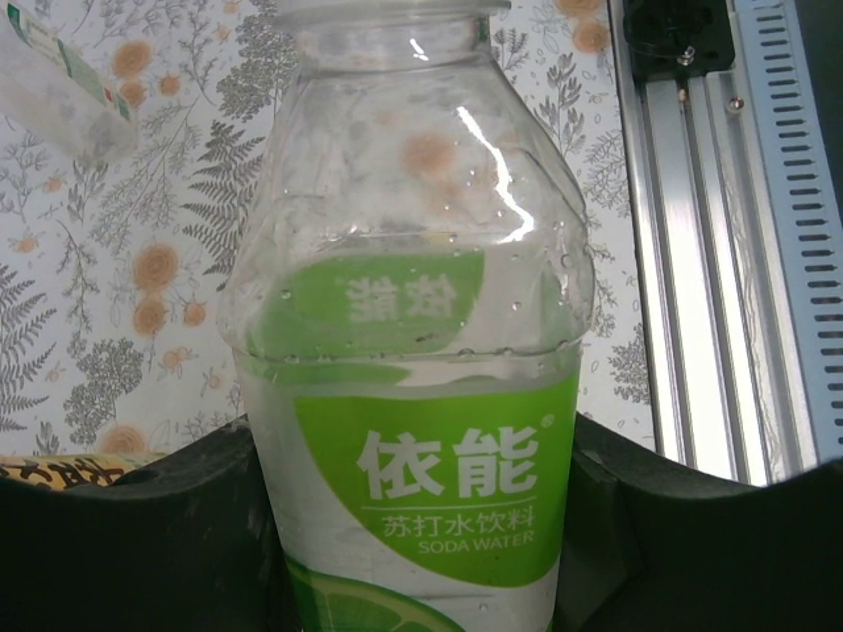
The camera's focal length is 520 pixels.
> Edge to edge, how wide is the green label located at x=455, y=481?
a: 1.4 in b: 0.7 in
a
